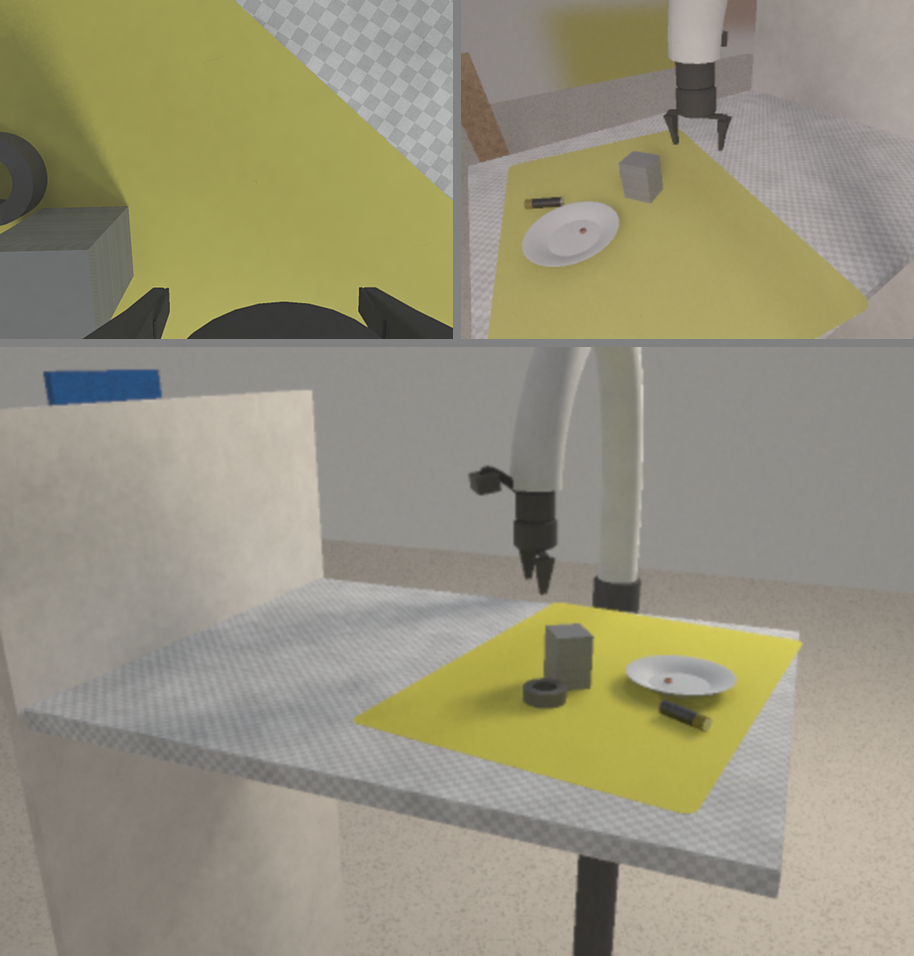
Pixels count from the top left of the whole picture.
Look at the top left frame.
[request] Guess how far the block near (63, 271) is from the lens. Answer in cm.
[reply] 18.4cm
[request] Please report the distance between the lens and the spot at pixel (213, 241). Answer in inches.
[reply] 10.2in
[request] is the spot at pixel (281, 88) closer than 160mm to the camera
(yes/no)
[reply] no
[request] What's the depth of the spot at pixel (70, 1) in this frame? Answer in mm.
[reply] 233mm
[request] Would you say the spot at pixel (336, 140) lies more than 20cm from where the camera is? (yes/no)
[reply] yes
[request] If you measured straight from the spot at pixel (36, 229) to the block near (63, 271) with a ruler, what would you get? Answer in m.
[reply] 0.044m
